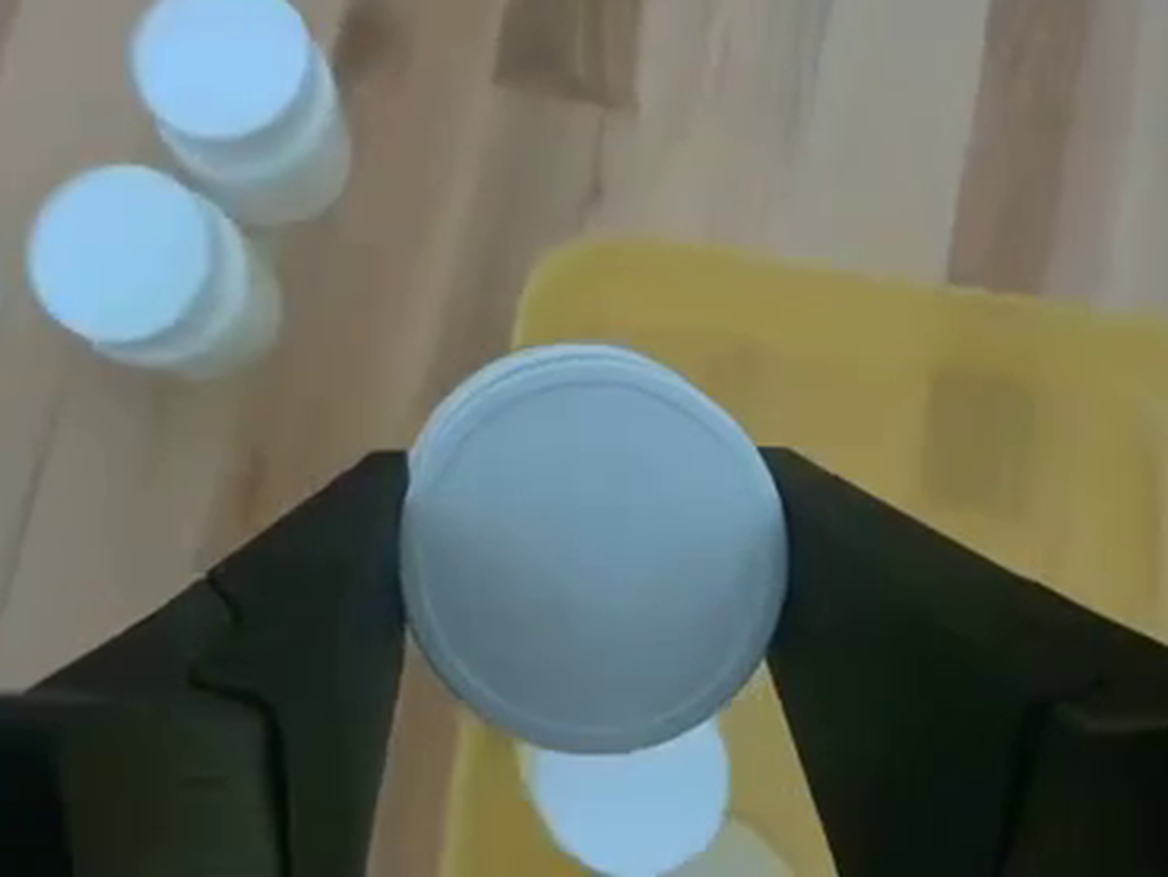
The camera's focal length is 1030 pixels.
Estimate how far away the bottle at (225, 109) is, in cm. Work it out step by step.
True size ≈ 3.7 cm
Edge pixels: (163, 141), (324, 60)
Size in the image = √((324 - 163)² + (141 - 60)²) = 180 px
Distance from the camera = focal length × true size / size in the image = 1030 × 3.7 / 180 = 21.2 cm
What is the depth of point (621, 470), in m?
0.10
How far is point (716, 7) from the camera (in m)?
0.29
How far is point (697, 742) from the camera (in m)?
0.19
